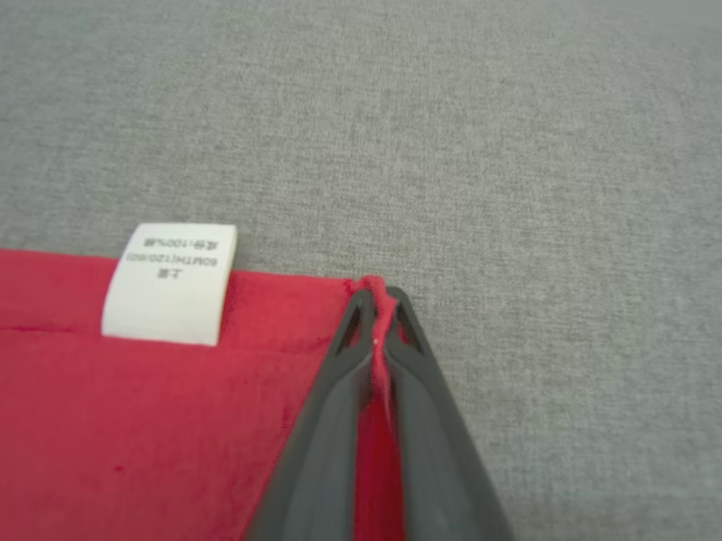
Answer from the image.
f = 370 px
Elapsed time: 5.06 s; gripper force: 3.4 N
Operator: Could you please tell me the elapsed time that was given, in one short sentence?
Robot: The elapsed time is 5.06 s.
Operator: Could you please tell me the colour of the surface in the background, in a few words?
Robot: Mottled grey
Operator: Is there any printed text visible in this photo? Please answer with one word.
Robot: Yes
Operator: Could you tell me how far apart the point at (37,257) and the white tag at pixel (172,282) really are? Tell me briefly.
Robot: It's about 4.0 centimetres.
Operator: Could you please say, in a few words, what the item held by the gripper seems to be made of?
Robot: Soft fabric
